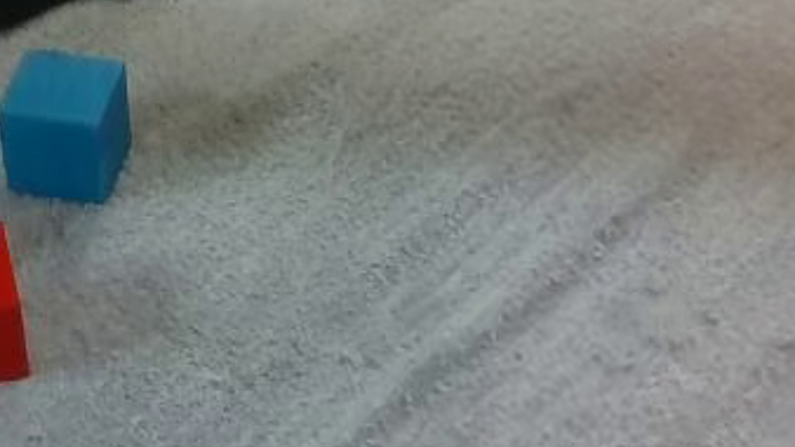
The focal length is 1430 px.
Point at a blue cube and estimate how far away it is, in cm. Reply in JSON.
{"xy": [64, 111], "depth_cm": 51.9}
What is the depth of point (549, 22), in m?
0.62
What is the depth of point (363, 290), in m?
0.51
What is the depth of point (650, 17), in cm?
62.5
